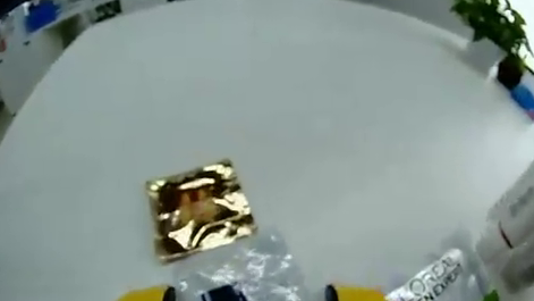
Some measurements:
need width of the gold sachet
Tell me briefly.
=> Maybe 6.3 centimetres.
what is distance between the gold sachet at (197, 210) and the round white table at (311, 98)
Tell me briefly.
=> Estimated: 16.3 centimetres.
